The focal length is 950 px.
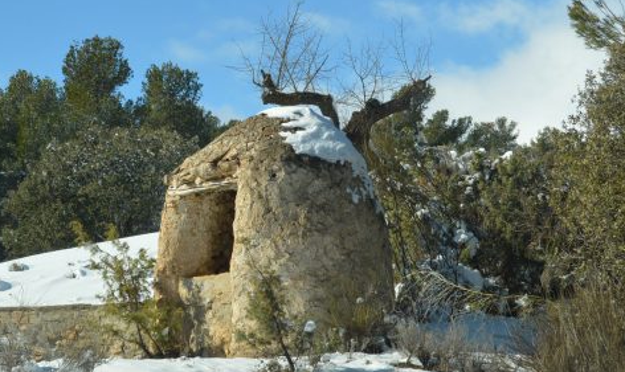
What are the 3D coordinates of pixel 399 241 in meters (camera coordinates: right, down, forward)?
(1.24, 0.80, 13.79)

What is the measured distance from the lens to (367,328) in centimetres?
953

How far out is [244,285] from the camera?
9.59 meters

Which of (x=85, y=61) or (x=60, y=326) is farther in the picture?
(x=85, y=61)

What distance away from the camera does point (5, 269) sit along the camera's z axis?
47.7 ft

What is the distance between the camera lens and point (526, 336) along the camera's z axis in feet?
30.7

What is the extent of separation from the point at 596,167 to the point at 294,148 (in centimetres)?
323

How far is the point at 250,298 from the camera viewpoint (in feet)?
29.4

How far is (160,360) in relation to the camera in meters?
9.30

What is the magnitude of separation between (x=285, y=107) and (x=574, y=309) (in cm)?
469

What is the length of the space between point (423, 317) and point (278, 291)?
2.30 metres

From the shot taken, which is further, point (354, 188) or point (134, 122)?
point (134, 122)

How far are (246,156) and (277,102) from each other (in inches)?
110

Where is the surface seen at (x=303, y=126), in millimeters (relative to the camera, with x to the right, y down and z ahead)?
(-97, -645, 10358)

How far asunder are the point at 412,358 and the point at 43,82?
25.3m

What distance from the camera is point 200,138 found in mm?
31380

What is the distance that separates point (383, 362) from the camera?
8945 millimetres

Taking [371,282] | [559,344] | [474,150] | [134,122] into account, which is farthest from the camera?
[134,122]

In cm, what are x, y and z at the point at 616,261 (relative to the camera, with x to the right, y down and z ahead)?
(232, 58, 751)

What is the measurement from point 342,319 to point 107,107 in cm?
2276

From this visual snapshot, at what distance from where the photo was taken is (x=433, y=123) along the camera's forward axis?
26.8 m

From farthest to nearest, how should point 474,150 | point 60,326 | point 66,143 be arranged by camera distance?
point 66,143 > point 474,150 > point 60,326

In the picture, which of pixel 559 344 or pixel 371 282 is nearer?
pixel 559 344
